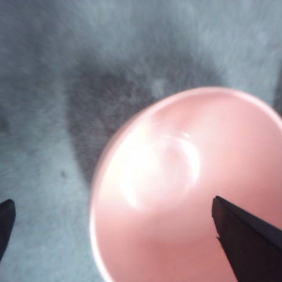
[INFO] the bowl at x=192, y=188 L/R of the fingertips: right
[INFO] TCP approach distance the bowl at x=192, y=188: 62 mm
